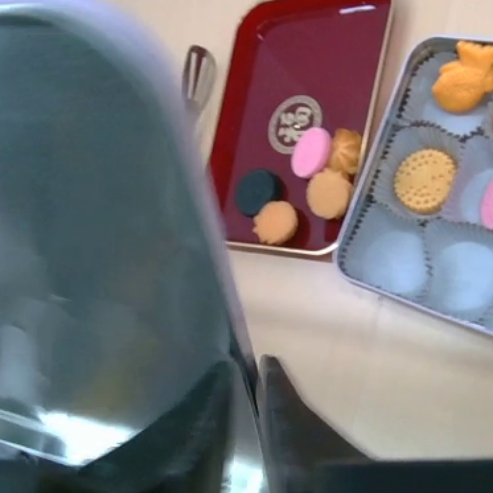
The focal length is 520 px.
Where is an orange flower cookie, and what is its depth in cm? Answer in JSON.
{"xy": [467, 78], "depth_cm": 35.9}
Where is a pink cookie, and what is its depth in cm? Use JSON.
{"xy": [311, 153], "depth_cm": 44.4}
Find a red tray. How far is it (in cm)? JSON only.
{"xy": [308, 49], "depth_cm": 48.4}
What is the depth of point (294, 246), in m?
0.46
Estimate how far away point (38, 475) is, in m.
0.04
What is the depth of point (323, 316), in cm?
44.0
